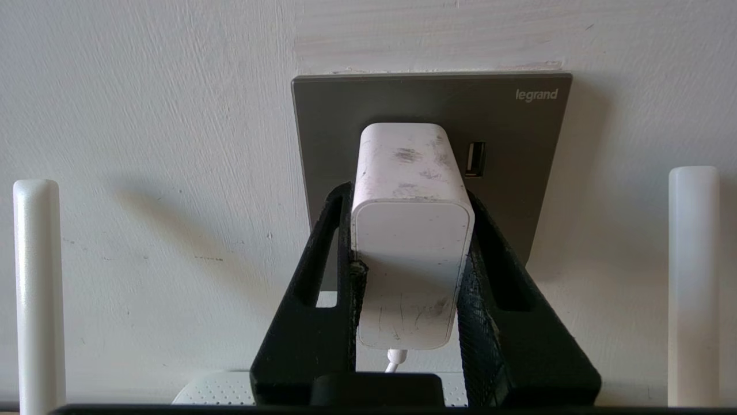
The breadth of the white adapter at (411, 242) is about 3 cm.
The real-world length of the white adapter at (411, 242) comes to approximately 7 cm.
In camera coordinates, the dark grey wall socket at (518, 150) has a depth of 11 cm.
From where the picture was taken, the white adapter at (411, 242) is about 9 cm away.
